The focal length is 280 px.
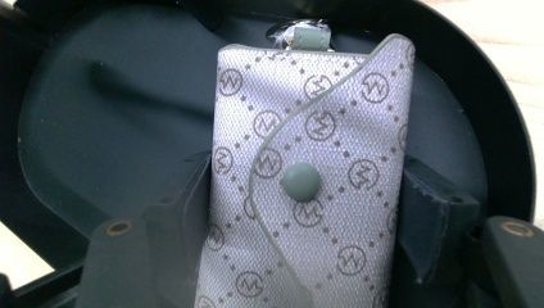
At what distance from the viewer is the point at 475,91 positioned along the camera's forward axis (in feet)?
0.298

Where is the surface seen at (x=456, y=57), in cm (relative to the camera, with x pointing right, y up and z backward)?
(6.1, 3.2, -9.1)

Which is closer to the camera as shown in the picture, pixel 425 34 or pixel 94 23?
pixel 425 34

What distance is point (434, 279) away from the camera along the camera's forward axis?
0.211 ft

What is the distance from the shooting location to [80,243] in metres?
0.153

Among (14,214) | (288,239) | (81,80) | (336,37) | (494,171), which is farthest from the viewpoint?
(81,80)

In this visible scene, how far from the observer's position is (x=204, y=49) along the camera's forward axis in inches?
5.99

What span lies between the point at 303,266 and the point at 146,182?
4.42 inches

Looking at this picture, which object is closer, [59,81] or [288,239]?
[288,239]

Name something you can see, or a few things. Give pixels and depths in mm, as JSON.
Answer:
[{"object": "small grey key pouch", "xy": [308, 179], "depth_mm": 66}]

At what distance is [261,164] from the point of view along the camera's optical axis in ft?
0.226

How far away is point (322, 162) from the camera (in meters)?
0.067

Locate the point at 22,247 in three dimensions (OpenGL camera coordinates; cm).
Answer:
(-16.2, -6.1, -18.0)

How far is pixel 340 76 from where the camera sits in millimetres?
69

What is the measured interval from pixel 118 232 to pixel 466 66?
0.109m

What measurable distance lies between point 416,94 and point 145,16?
164mm

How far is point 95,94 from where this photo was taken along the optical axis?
0.180 m

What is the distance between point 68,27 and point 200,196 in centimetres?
21.1
